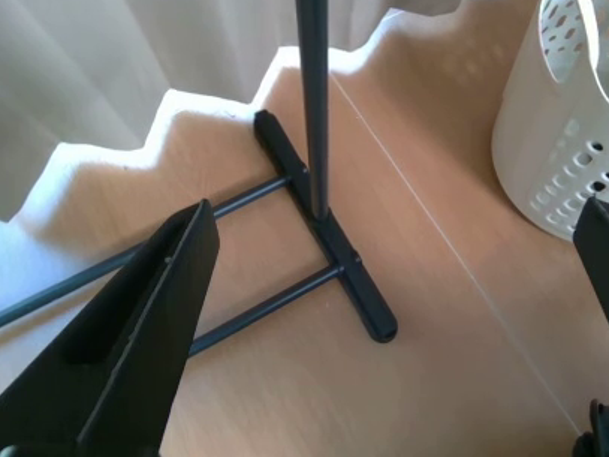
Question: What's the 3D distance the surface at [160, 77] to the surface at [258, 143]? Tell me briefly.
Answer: roughly 17.2 cm

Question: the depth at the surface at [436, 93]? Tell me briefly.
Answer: Close to 83.8 cm.

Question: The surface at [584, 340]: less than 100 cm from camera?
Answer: yes

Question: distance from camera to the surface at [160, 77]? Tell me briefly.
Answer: Its depth is about 77.7 cm.

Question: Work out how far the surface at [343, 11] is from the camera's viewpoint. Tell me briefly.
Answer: About 75.4 cm.

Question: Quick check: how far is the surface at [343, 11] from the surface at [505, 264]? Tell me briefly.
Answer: Close to 46.1 cm.

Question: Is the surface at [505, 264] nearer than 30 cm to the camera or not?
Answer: no

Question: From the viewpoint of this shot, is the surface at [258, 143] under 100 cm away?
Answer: yes

